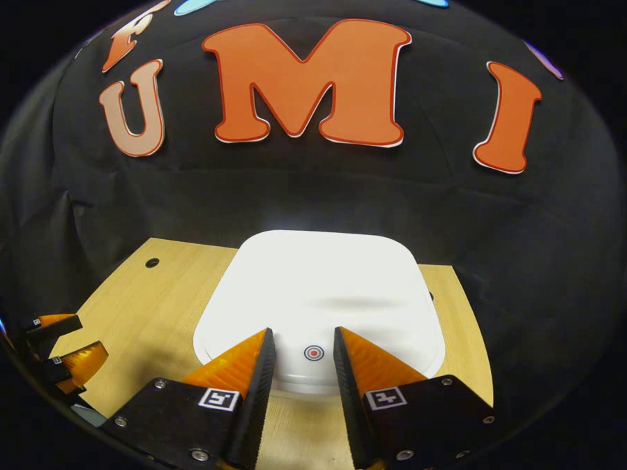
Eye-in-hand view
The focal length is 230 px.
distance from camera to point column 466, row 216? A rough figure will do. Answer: 0.44 meters.
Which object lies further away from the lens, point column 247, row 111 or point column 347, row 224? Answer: Point column 347, row 224.
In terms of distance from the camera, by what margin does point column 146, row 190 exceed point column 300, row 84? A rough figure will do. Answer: 0.24 meters.
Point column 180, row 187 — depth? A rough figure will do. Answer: 0.49 meters.
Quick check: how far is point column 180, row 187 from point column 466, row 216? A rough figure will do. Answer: 0.72 meters.
